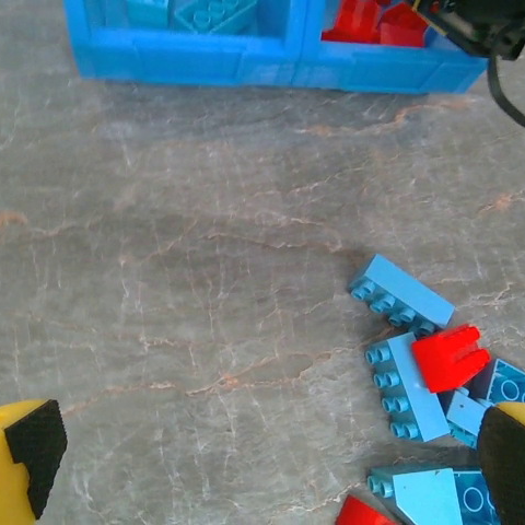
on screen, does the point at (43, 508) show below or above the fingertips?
In the picture, the point at (43, 508) is below the fingertips.
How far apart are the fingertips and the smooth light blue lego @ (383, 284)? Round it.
About 8 inches from the smooth light blue lego @ (383, 284).
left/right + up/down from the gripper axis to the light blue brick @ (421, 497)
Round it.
The alignment correction needed for the light blue brick @ (421, 497) in the gripper frame is 3 inches to the right and 6 inches down.
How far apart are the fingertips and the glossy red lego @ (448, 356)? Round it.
About 8 inches from the glossy red lego @ (448, 356).
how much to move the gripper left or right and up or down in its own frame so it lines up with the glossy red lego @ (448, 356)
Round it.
To line the gripper up with the glossy red lego @ (448, 356) in its own frame, it should move 4 inches to the right and 4 inches down.
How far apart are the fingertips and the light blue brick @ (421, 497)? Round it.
About 8 inches from the light blue brick @ (421, 497).
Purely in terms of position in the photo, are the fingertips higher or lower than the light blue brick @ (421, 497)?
In the photo, the fingertips appear higher than the light blue brick @ (421, 497).
